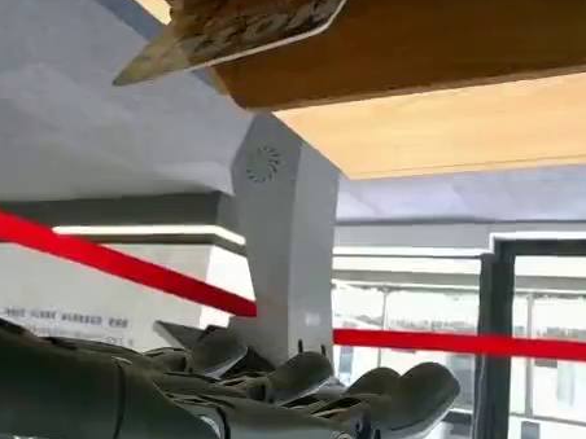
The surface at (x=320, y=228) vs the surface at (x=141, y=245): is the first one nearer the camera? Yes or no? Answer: Yes.
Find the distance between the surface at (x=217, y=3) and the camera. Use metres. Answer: 0.14 m.
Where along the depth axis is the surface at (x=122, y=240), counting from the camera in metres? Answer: 3.05 m.
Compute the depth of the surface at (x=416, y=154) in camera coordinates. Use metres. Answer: 0.54 m.
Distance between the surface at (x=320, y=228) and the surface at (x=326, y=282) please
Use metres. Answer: 0.13 m.
